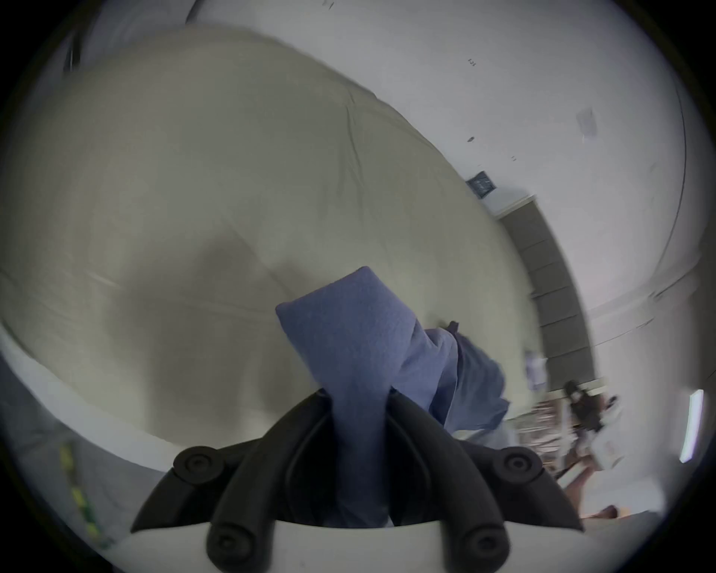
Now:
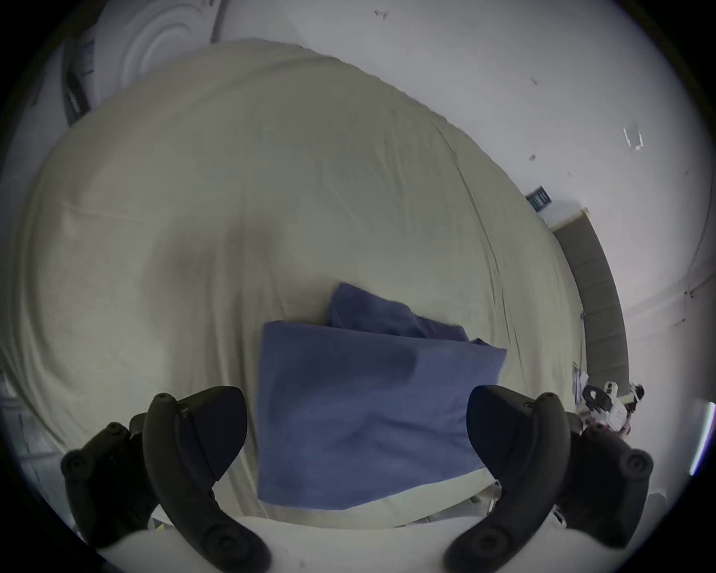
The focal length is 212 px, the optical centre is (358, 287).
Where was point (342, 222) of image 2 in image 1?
[201, 135]
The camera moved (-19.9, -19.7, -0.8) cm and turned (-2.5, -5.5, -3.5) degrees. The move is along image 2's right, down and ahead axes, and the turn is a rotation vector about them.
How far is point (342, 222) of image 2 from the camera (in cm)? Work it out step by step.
Match in image 1: (201, 135)
Lens distortion: too large to triangulate
Depth: about 24.1 cm
